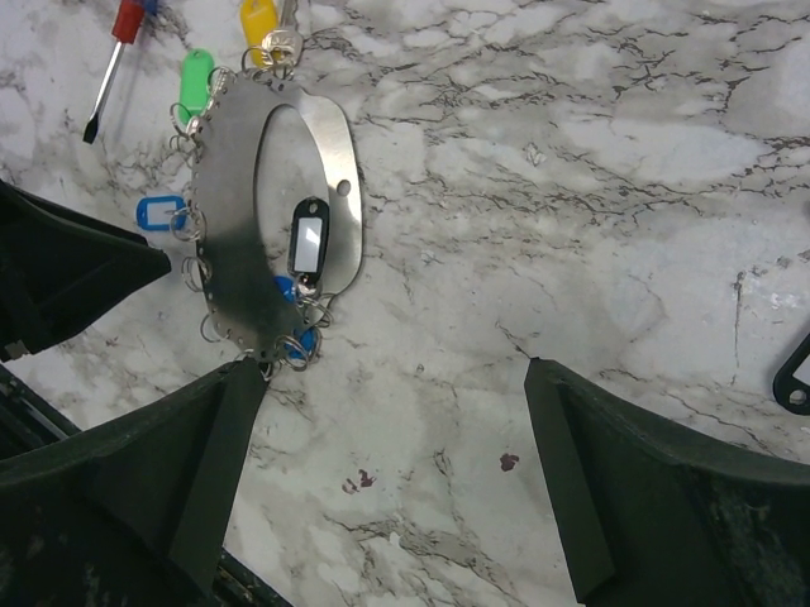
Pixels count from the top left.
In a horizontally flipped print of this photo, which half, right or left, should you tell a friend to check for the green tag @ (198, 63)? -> right
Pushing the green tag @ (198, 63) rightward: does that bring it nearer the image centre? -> yes
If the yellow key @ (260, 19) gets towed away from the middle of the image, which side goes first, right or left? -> left
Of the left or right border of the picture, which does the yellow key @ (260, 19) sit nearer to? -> left
